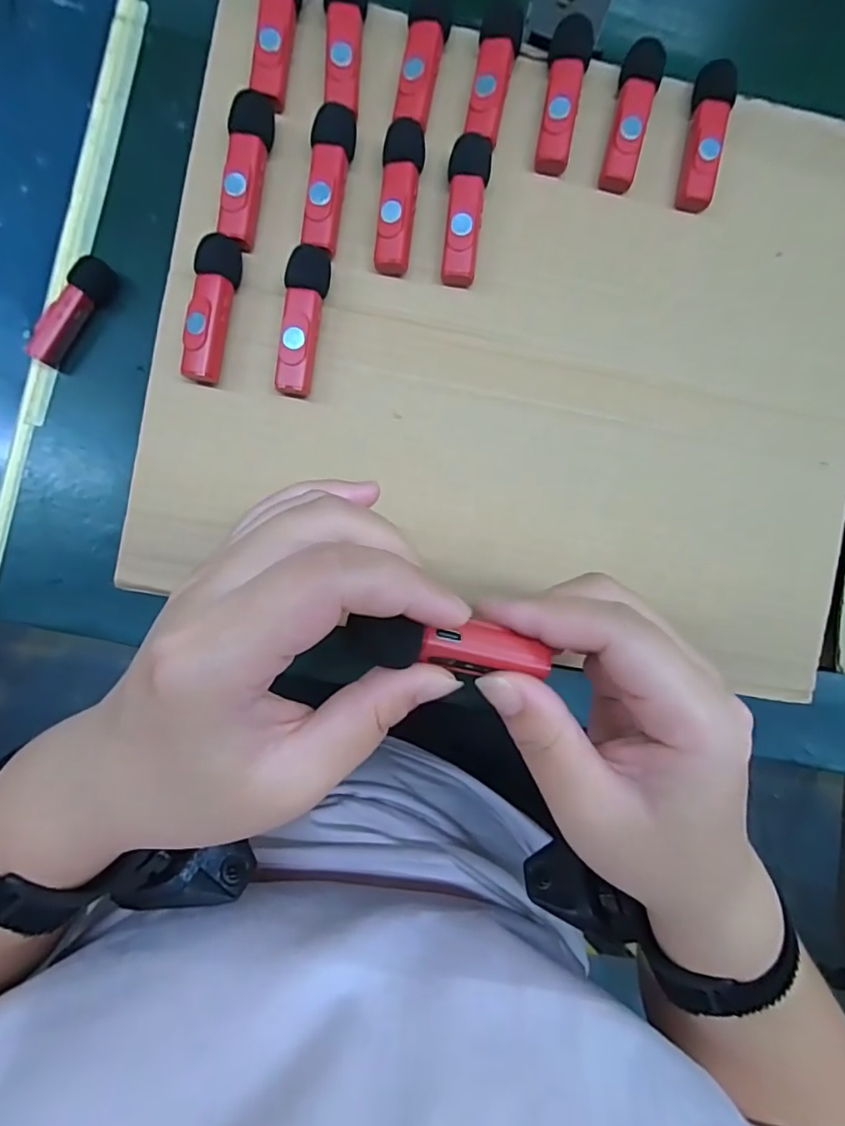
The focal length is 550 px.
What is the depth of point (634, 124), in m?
0.256
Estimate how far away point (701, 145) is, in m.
0.258
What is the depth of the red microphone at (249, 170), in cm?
24.9
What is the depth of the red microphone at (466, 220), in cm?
25.7
